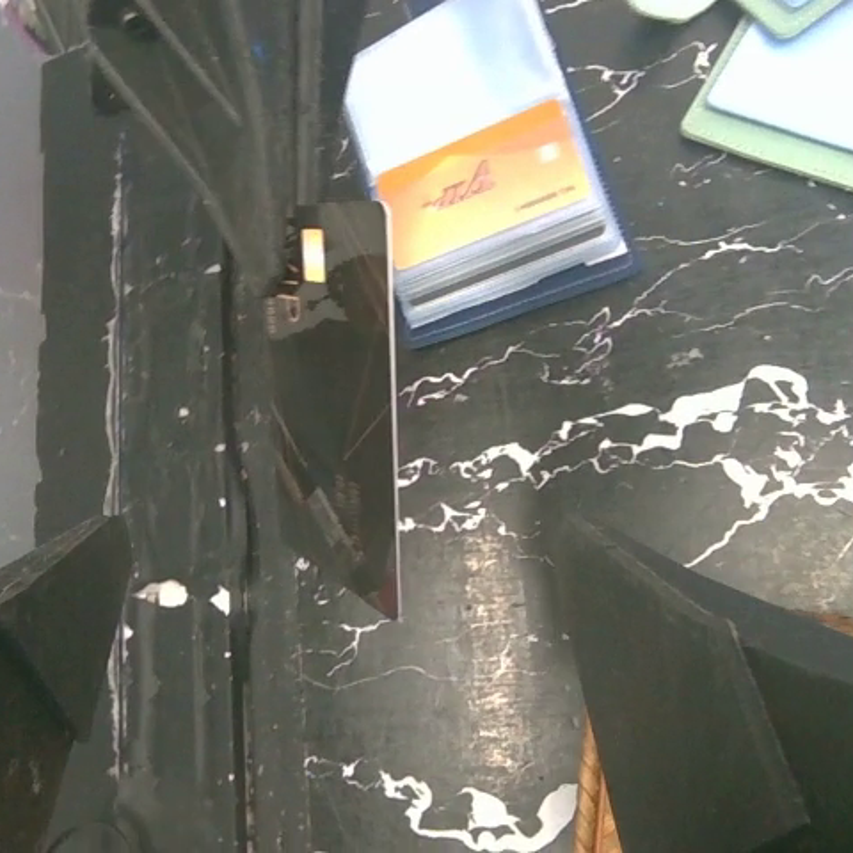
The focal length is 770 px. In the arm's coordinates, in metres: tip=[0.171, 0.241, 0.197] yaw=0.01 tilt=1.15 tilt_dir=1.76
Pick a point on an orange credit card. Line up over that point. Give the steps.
Orange credit card: pixel (482, 182)
Going straight down, the gripper lands at: (494, 574)
Gap right in the image ≈ 0.009 m
Gap up in the image ≈ 0.163 m
Image right, in the arm's axes = (cos(yaw), sin(yaw)) = (cos(0.01), sin(0.01)) = (1.000, 0.010)
Image up, in the arm's axes = (-sin(yaw), cos(yaw)) = (-0.010, 1.000)
Move = gap right · image right + gap up · image up = 0.009 · (1.000, 0.010) + 0.163 · (-0.010, 1.000) = (0.007, 0.163) m
New position = tip + move = (0.171, 0.241) + (0.007, 0.163) = (0.178, 0.404) m
Distance to move = √(0.007² + 0.163²) = 0.163 m
Already lined up (within 0.02 m)? 0.163 ≥ 0.02, so no
